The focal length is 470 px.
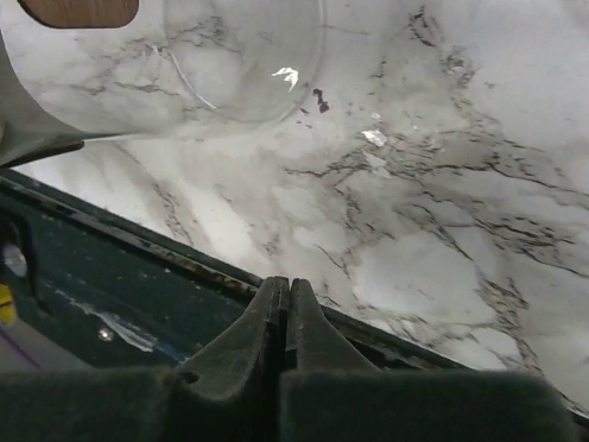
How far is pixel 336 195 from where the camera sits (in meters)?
0.19

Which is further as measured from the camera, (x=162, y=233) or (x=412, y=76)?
(x=162, y=233)

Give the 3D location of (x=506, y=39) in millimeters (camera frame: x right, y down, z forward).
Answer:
(65, -55, 140)

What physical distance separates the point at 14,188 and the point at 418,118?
0.32 metres

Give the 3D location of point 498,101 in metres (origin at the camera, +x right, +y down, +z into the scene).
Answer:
(0.065, -0.038, 0.147)

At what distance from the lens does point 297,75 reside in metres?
0.18

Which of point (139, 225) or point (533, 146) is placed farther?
point (139, 225)

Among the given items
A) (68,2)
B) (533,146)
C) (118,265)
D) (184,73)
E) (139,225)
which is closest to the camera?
(68,2)

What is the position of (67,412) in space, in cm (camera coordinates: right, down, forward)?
(-1.5, 1.3, 3.1)

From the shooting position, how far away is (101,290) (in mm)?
332

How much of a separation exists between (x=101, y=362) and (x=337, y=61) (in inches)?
12.09

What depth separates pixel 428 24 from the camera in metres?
0.15

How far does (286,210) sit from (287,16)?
0.08 meters

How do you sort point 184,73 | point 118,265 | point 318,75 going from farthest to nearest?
1. point 118,265
2. point 184,73
3. point 318,75

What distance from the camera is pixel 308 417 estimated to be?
3.0 cm

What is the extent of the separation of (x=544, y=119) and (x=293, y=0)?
0.10 meters

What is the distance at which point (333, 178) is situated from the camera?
0.19m

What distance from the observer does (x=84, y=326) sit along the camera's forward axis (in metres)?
0.36

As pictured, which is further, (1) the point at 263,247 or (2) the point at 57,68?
(2) the point at 57,68

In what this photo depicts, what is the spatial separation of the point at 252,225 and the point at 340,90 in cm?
8.1

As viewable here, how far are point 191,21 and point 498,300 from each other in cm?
17.1

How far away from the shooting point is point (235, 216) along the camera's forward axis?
0.759 ft

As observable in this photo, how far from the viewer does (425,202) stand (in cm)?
17.3
